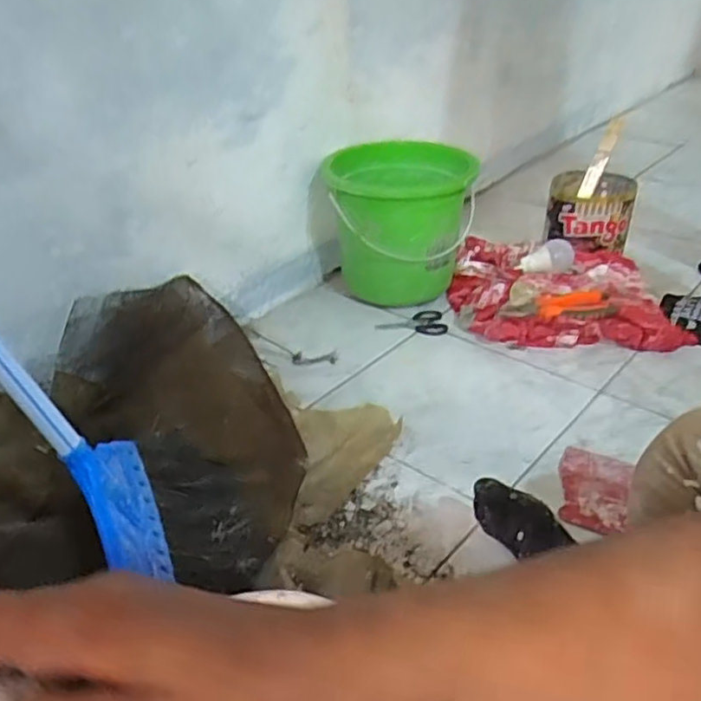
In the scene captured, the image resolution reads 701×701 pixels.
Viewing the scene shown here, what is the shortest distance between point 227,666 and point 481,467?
2.248ft

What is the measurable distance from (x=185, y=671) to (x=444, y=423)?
0.77 meters

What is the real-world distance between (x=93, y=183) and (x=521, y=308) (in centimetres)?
68.9

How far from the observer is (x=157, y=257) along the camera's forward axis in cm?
102.5

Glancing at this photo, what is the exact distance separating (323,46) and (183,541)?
92.2cm

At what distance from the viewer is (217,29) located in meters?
1.00

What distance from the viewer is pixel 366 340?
1154 millimetres

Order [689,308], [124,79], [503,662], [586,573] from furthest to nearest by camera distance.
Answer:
[689,308], [124,79], [586,573], [503,662]

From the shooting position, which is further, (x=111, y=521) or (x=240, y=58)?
(x=240, y=58)

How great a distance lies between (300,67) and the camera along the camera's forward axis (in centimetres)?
116.9

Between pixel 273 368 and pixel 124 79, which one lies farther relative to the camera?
pixel 273 368

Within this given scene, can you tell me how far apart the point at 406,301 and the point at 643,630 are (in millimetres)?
975

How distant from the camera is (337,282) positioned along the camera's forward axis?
135.0cm

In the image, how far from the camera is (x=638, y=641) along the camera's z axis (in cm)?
29.0

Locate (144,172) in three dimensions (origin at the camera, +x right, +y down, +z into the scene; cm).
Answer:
(-28.9, -24.8, 96.9)

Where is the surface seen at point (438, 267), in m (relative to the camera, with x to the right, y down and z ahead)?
(0.155, -0.145, 1.214)

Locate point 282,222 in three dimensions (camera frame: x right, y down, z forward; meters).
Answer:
(-0.121, -0.225, 1.219)

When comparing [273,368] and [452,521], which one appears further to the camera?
[273,368]

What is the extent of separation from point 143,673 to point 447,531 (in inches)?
23.61

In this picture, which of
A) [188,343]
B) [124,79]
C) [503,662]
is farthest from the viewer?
[188,343]

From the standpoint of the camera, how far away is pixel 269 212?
1191mm

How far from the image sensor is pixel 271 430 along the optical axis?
0.90m

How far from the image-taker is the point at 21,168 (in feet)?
2.66
